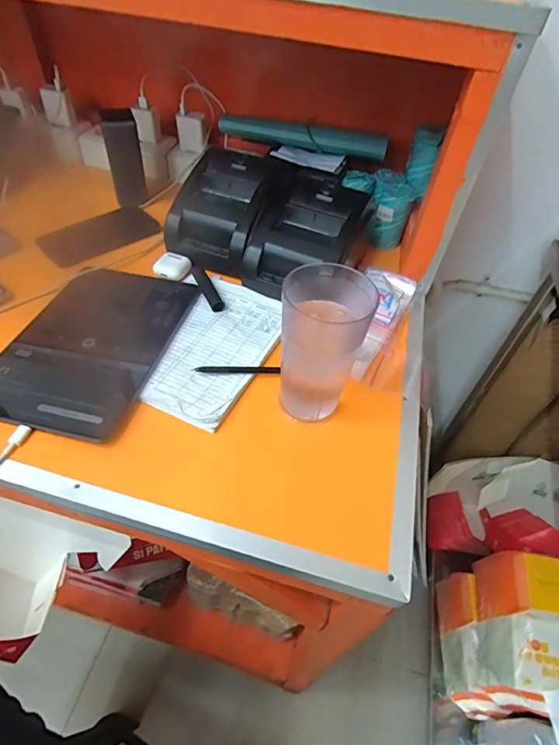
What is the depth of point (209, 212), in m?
0.573
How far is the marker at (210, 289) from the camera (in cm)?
57.0
